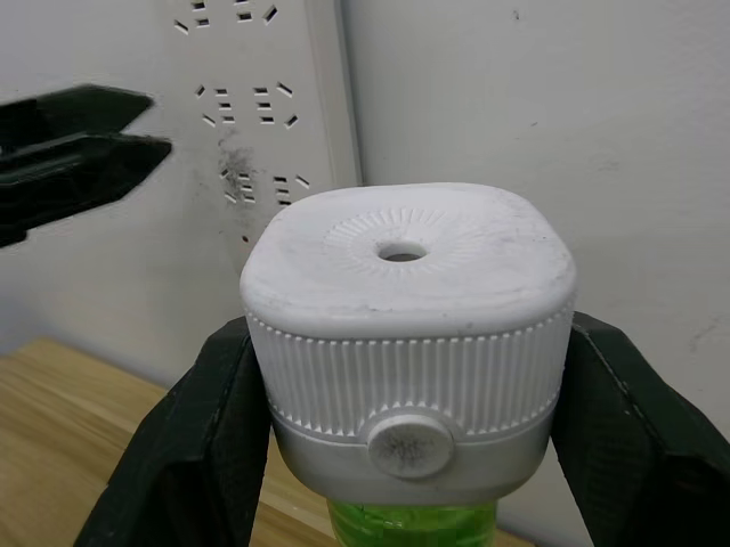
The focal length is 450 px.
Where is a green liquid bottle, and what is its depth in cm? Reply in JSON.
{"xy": [411, 527], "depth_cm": 8.0}
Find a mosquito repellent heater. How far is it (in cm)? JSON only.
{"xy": [408, 331], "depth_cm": 6.1}
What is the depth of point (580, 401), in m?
0.075
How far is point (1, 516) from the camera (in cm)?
34.3
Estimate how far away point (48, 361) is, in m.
0.514
